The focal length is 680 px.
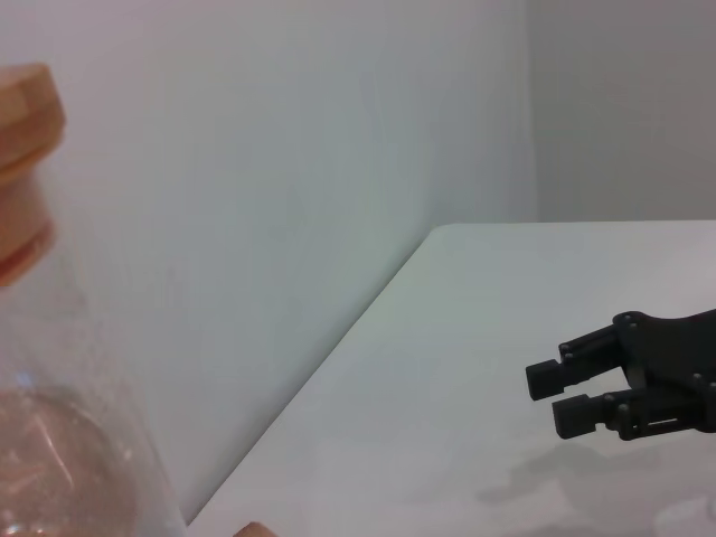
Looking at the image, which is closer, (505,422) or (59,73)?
(59,73)

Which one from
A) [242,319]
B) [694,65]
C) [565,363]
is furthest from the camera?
[694,65]

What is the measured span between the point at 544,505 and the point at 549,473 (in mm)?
27

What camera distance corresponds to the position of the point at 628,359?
0.418m

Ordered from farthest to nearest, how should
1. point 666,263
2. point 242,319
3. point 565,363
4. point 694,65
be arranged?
point 694,65, point 666,263, point 242,319, point 565,363

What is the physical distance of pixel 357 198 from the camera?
2.124 feet

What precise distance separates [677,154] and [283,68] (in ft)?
2.386

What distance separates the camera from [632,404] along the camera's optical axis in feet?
1.266

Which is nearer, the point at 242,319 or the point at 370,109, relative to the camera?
the point at 242,319

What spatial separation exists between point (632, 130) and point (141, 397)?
0.880m

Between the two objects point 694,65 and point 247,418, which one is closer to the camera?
point 247,418

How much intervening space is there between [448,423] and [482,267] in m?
0.254

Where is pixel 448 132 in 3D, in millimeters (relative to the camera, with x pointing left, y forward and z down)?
(-119, 828, -169)

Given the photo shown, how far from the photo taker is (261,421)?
0.537 meters

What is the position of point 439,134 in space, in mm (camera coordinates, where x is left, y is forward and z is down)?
(-105, 804, -161)

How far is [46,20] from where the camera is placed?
35.4cm

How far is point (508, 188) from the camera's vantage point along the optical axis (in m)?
1.048

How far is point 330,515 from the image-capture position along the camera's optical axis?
0.440m

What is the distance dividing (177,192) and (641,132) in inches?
32.48

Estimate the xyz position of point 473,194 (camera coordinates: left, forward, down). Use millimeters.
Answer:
(-166, 919, -104)

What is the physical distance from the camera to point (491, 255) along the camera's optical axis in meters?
0.743

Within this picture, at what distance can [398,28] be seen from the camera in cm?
69.9

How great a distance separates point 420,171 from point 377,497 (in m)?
0.417
